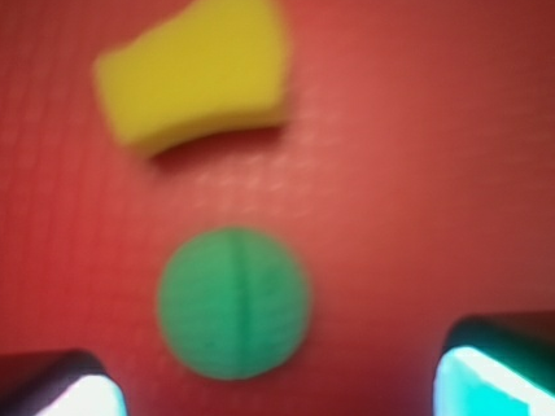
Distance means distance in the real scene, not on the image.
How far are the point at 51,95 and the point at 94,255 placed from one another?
5.3cm

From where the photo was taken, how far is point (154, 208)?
0.13 m

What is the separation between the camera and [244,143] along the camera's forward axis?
0.13 meters

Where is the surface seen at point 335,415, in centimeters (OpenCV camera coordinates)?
(1.7, 6.2, 12.5)

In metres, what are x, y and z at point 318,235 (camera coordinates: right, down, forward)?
(0.012, 0.008, 0.130)

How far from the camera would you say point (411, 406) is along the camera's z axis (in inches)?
4.92

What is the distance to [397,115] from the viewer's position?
13.4 centimetres

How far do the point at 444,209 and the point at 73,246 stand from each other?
114 millimetres

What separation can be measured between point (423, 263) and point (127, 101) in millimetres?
99

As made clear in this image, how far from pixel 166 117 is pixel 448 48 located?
3.58 inches

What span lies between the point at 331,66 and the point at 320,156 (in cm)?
2.9

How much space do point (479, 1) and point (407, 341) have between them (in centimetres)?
11.3

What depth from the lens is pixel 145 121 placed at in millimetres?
120

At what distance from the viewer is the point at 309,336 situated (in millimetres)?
127

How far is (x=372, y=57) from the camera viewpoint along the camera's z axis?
0.14m

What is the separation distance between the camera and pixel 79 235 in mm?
129

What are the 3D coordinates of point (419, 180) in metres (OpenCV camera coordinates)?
(0.044, -0.009, 0.132)

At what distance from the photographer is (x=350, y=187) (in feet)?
0.43
